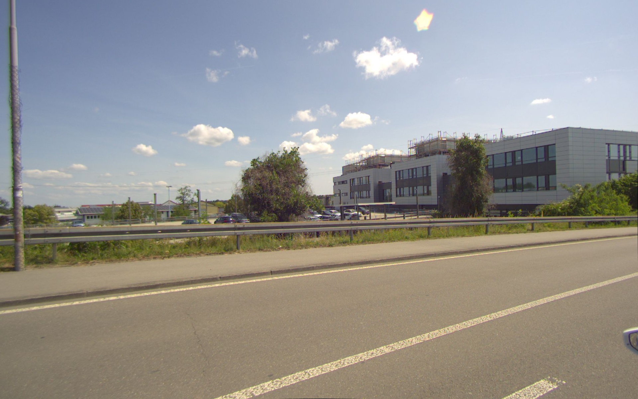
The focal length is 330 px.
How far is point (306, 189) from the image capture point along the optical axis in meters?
14.2

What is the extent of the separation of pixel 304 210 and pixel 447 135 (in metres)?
72.7

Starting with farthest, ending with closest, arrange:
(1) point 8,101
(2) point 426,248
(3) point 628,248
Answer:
(3) point 628,248 > (2) point 426,248 > (1) point 8,101

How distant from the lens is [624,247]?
1096 cm

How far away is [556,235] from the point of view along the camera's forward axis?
13365 millimetres

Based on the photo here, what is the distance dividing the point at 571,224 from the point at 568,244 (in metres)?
9.74

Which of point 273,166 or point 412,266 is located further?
point 273,166

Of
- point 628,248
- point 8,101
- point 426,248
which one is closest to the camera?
point 8,101

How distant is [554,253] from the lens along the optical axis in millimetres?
9648

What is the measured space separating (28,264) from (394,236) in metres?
10.1

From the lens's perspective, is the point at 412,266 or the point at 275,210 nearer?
the point at 412,266

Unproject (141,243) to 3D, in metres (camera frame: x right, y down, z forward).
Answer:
(-4.62, 1.03, 8.37)

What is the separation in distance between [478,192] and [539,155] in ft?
135

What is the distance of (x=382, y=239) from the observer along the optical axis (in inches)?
450

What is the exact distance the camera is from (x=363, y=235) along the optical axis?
39.1ft

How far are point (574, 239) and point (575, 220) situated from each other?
32.9 ft

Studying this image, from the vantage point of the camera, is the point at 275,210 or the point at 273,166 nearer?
the point at 275,210

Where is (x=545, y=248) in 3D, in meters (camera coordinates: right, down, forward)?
(7.21, 1.45, 10.55)

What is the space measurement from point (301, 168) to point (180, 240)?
6.99 m

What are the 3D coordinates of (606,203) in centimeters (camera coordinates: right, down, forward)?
(2017, 14, 2318)

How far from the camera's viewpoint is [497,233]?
554 inches

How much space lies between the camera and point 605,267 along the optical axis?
7.55 meters

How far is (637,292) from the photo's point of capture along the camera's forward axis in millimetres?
5491
